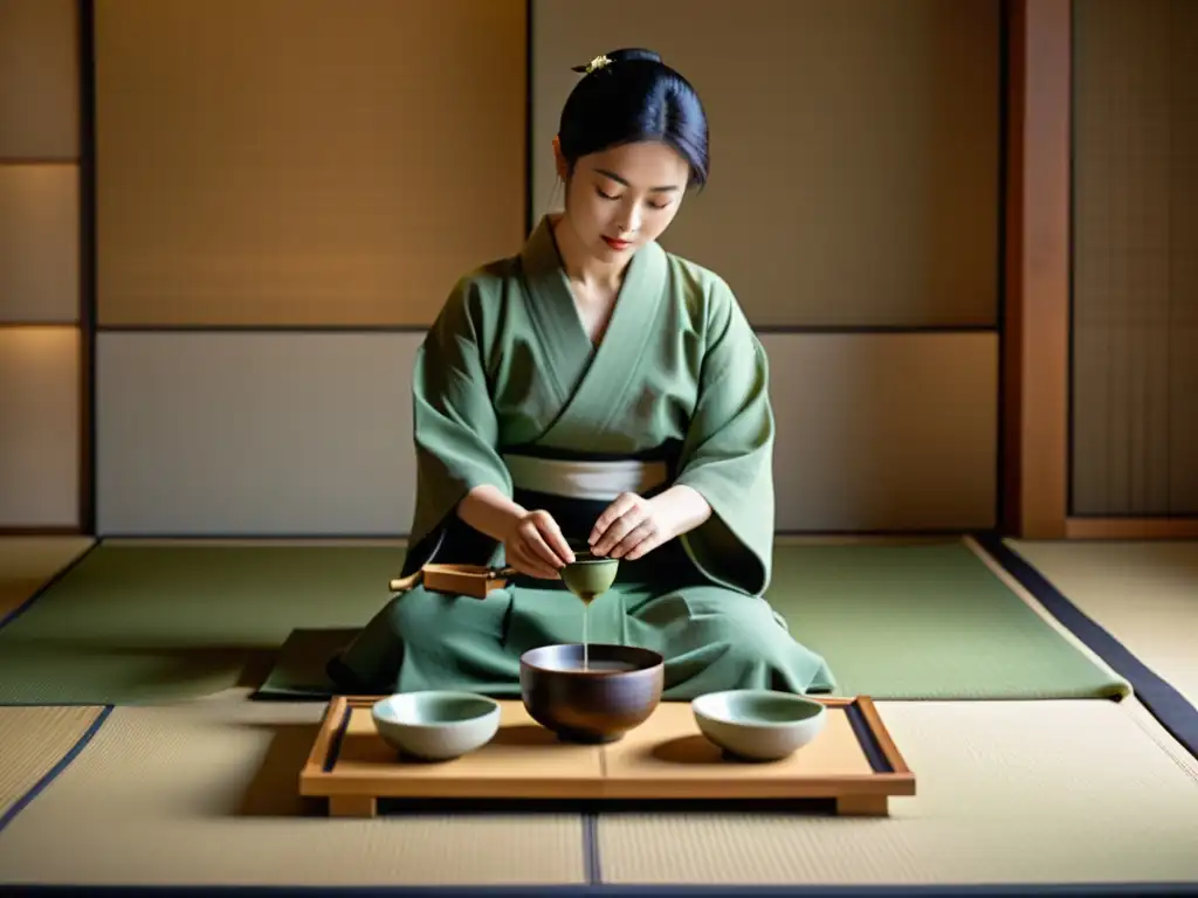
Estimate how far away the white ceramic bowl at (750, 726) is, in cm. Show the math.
Opposite edges: (693, 715), (826, 715)
Real span ≈ 20.1 cm
Span in the image = 826 - 693 = 133 px
Focal length ≈ 1670 px
Distance = focal length * real span / span in the image = 1670 * 20.1 / 133 = 252.4 cm
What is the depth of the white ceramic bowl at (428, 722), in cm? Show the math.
Opposite edges: (371, 717), (500, 717)
Real span ≈ 19.5 cm
Span in the image = 500 - 371 = 129 px
Distance = focal length * real span / span in the image = 1670 * 19.5 / 129 = 252.4 cm
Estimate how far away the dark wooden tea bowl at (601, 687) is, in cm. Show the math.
Opposite edges: (521, 692), (663, 692)
Real span ≈ 21.8 cm
Span in the image = 663 - 521 = 142 px
Distance = focal length * real span / span in the image = 1670 * 21.8 / 142 = 256.4 cm
